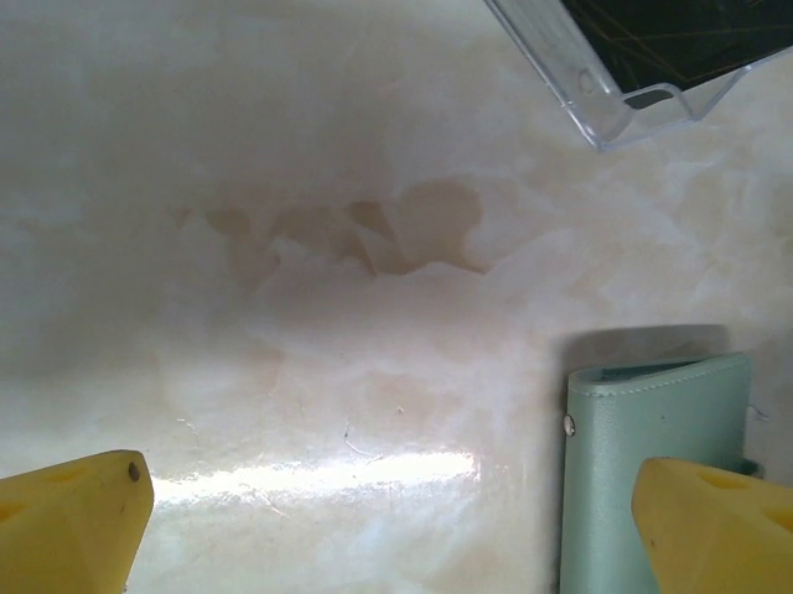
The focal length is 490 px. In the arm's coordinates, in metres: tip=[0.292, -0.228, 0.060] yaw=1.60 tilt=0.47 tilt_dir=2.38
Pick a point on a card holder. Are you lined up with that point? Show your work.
Card holder: pixel (620, 474)
Spot straight below the gripper: (334, 399)
Error right in the image ≈ 0.087 m
Error up in the image ≈ -0.028 m
Image right, in the arm's axes = (cos(yaw), sin(yaw)) = (cos(1.60), sin(1.60)) = (-0.029, 1.000)
Image up, in the arm's axes = (-sin(yaw), cos(yaw)) = (-1.000, -0.029)
Move = error right · image right + error up · image up = 0.087 · (-0.029, 1.000) + (-0.028) · (-1.000, -0.029) = (0.025, 0.088) m
New position = tip + move = (0.292, -0.228) + (0.025, 0.088) = (0.317, -0.140) m
Distance to move = √(0.025² + 0.088²) = 0.091 m
Lined up (within 0.02 m)? 0.091 ≥ 0.02, so no
